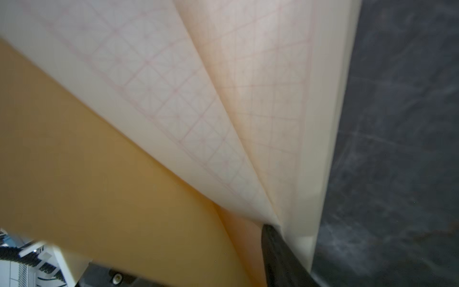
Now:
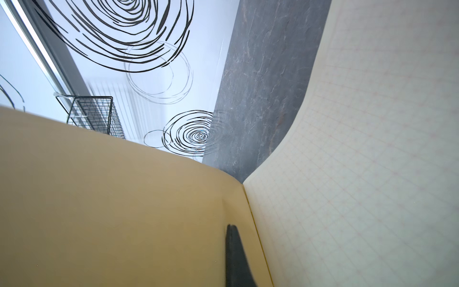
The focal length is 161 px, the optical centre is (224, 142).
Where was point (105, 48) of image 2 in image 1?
out of view
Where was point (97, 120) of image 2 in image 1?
out of view
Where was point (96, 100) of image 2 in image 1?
out of view
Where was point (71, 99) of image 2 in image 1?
out of view
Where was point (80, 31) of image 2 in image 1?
out of view
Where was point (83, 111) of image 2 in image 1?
out of view
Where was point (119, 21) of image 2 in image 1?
out of view
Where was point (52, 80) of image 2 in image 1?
out of view
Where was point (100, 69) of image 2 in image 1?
out of view
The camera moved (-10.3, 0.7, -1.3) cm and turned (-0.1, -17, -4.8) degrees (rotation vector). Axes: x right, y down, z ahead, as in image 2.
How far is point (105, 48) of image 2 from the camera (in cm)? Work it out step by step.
Same point in image 1: out of view, so can't triangulate
Depth ~ 40.2 cm
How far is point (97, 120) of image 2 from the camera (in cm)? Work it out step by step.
Same point in image 1: out of view, so can't triangulate
Depth ~ 50.6 cm
